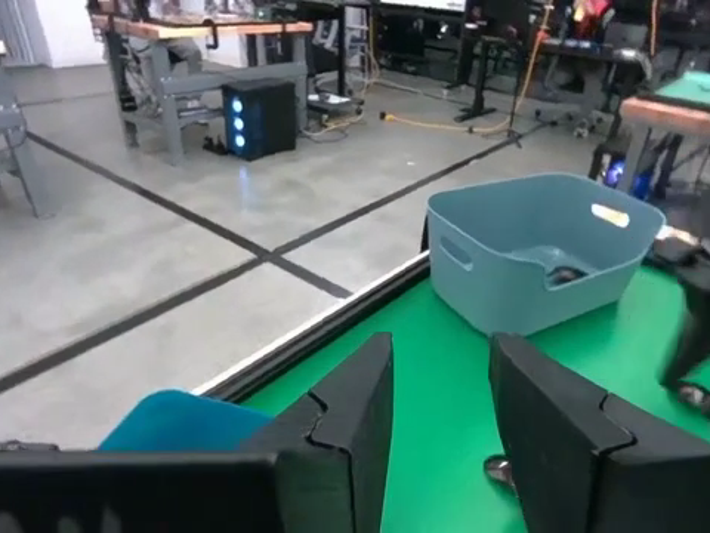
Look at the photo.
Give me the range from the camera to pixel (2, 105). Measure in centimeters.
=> 231.0
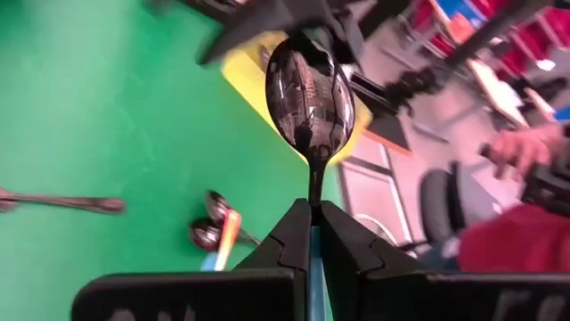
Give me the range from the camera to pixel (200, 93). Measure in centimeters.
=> 42.5
